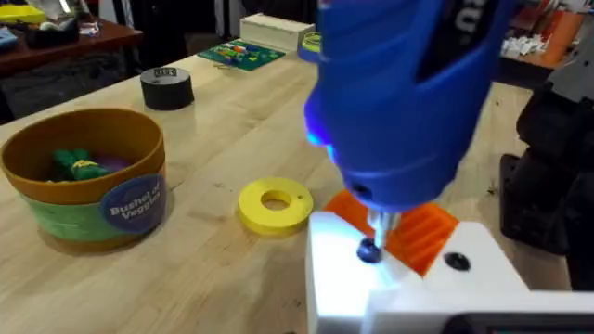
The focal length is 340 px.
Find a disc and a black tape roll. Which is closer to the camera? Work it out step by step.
Disc: at (276, 204), depth ≈ 41.4 cm
Black tape roll: at (168, 88), depth ≈ 57.0 cm
Comparison: 41.4 < 57.0
Closer: disc
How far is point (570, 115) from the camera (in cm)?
35.0
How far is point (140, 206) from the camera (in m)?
0.324
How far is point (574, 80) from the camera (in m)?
0.338
